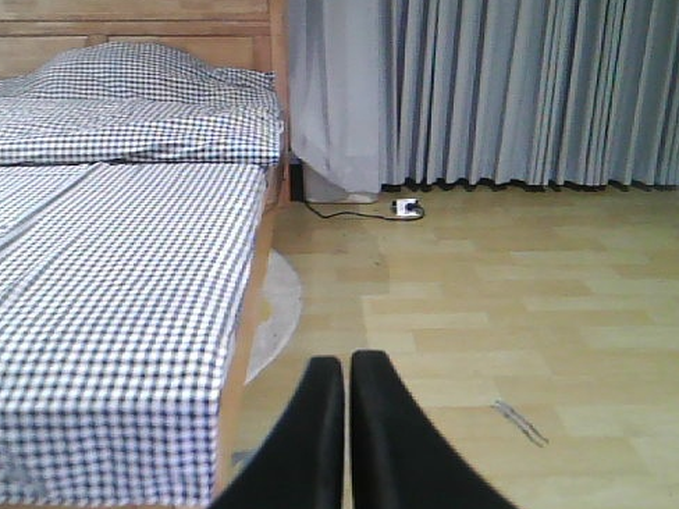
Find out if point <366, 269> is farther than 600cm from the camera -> Nope.
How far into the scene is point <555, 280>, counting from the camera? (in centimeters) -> 235.7cm.
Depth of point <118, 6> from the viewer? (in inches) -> 104.1in.
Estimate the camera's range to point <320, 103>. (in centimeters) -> 287.6cm.
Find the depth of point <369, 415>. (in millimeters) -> 96mm.
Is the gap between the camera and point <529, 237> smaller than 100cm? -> Nope.
